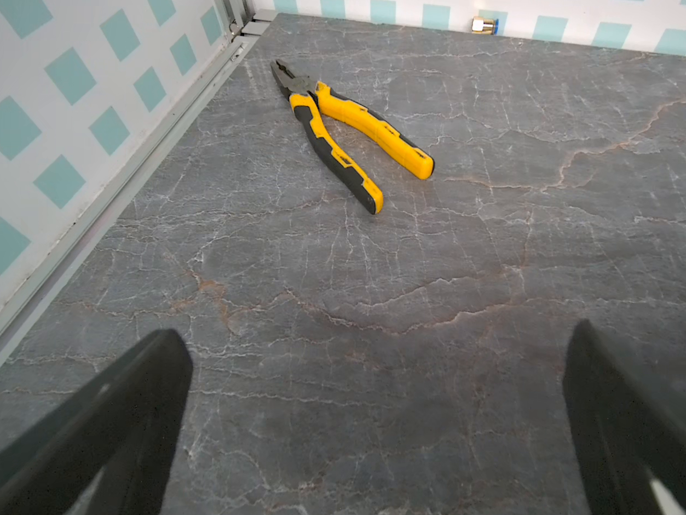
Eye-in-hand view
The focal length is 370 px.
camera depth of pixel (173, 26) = 40.9 cm
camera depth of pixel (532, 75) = 37.0 cm
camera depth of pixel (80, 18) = 32.2 cm
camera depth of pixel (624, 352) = 7.7 cm
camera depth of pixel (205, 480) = 18.8 cm
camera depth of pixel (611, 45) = 39.9 cm
